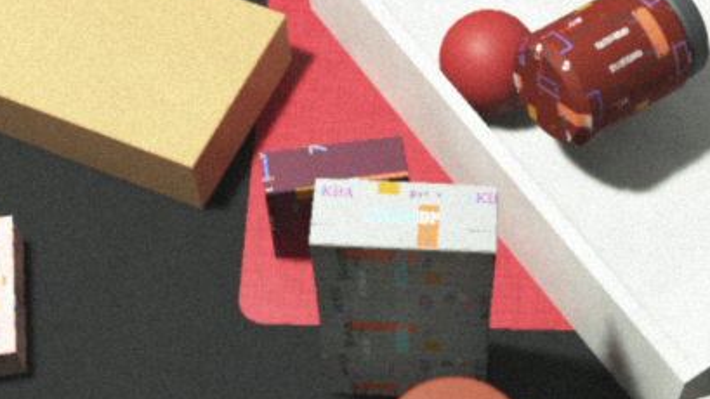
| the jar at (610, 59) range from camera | 84.7 centimeters. |
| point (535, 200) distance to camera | 83.0 centimeters. |
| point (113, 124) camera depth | 90.0 centimeters. |
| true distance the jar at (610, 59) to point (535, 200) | 9.5 centimeters. |
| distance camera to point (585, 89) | 84.0 centimeters. |
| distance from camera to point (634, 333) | 79.3 centimeters. |
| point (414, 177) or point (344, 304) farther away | Point (414, 177). |
